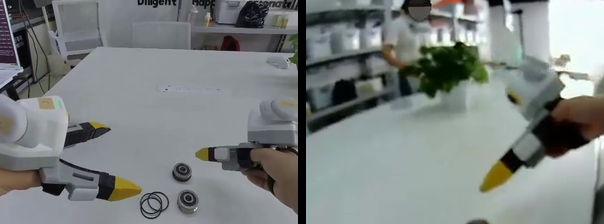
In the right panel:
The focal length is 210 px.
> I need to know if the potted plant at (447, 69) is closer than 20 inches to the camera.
No.
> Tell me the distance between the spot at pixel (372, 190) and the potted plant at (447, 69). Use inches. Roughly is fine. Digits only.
24
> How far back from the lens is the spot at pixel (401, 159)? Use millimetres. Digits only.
533
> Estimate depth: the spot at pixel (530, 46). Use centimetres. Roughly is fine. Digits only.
492
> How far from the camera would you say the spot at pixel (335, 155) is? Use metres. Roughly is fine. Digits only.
0.61
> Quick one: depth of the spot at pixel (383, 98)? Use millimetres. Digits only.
2873
